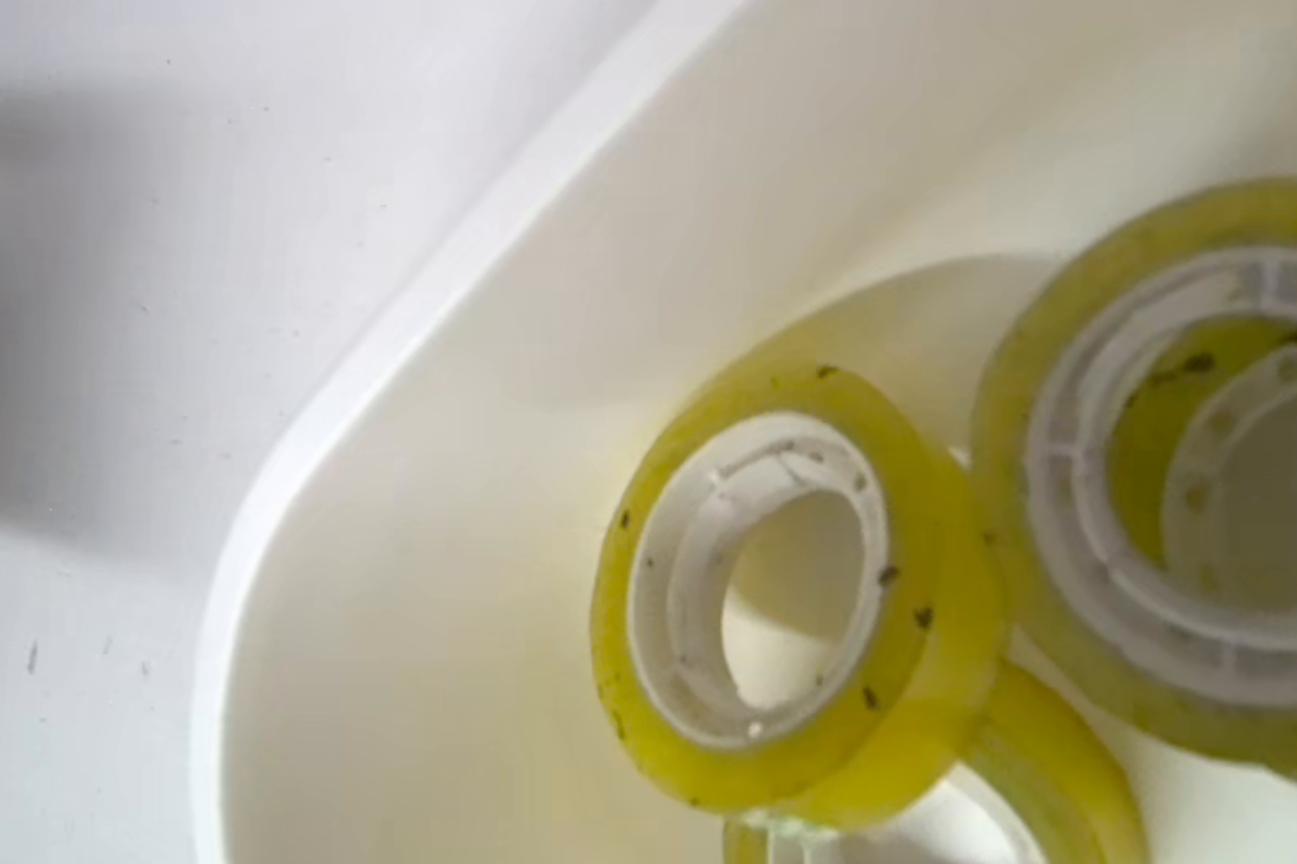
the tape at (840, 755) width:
49mm.
